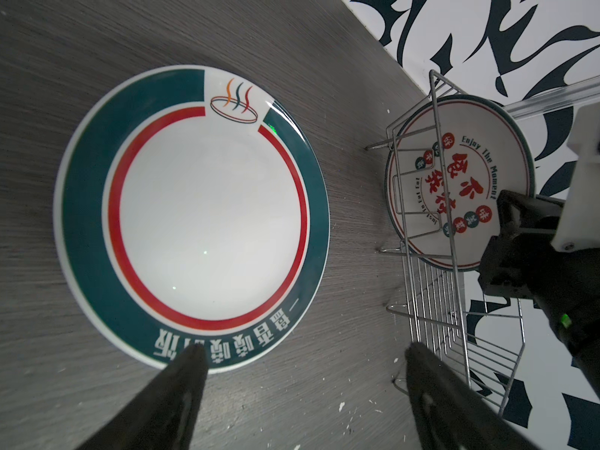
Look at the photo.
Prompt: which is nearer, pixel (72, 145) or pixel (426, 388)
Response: pixel (426, 388)

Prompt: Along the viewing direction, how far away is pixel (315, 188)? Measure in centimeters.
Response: 26.0

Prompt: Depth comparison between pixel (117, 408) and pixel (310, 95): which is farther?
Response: pixel (310, 95)

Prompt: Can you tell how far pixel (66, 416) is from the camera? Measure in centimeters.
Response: 14.9

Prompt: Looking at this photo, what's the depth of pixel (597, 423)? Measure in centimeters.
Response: 52.6

